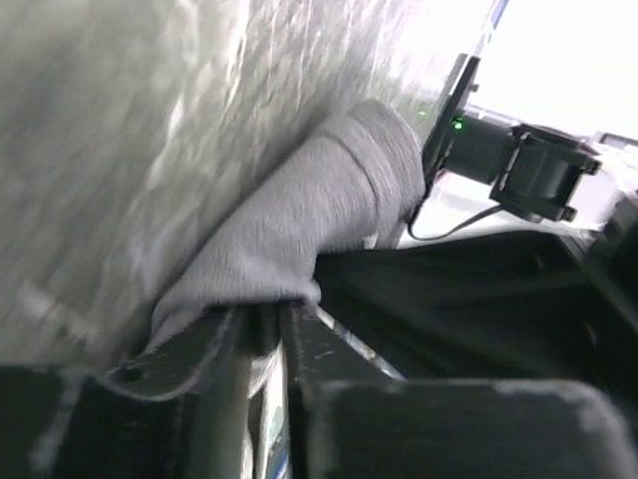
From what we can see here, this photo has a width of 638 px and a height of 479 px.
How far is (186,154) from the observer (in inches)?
3.99

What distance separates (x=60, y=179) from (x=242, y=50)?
0.170ft

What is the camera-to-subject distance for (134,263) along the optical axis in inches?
3.93

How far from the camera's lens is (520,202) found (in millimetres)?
488

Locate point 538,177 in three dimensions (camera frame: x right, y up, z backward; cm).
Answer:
(20.7, 5.9, -47.6)

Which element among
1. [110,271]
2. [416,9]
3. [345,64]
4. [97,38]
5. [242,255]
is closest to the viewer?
[97,38]

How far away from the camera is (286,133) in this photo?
148mm

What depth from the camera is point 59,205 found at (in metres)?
0.07

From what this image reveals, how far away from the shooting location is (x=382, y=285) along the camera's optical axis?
143 mm

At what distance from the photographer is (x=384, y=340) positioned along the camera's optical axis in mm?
138

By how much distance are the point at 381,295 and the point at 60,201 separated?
0.294 feet

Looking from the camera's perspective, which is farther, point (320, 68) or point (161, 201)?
point (320, 68)

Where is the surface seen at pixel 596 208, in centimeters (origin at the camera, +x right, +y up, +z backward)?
(24.8, 2.8, -45.3)

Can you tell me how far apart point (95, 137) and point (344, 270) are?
86 mm

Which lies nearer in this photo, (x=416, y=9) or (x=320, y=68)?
(x=320, y=68)

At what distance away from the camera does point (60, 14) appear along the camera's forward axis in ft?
0.20

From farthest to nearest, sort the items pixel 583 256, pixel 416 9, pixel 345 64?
pixel 416 9 > pixel 345 64 > pixel 583 256

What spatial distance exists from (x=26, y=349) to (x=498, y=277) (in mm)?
131

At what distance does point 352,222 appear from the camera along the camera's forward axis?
0.15m

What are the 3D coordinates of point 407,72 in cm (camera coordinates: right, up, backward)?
(4.9, 9.4, -27.5)

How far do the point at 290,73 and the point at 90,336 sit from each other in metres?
0.08
